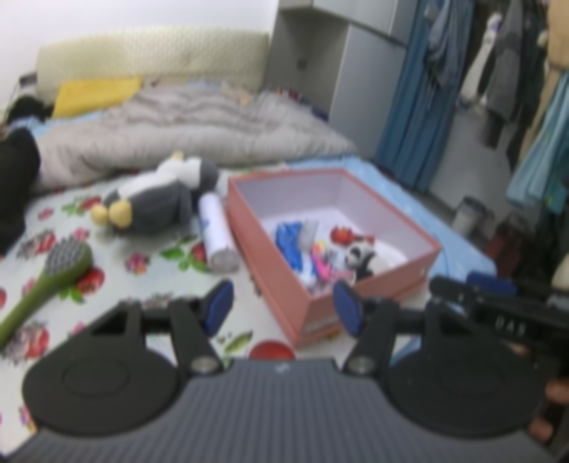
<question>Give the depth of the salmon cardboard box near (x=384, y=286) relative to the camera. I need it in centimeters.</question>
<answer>39.5 cm</answer>
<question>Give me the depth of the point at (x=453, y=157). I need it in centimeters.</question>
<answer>198.7 cm</answer>
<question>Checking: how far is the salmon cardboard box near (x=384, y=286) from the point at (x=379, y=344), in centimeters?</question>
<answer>36.1 cm</answer>
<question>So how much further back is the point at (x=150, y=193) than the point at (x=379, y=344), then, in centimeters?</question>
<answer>38.8 cm</answer>
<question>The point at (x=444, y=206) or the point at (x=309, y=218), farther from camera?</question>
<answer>The point at (x=444, y=206)</answer>
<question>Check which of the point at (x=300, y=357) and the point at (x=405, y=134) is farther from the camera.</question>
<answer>The point at (x=405, y=134)</answer>
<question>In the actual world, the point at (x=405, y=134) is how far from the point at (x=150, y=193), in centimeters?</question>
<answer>242.3 cm</answer>
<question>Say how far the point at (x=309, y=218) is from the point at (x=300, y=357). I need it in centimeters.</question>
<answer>37.9 cm</answer>
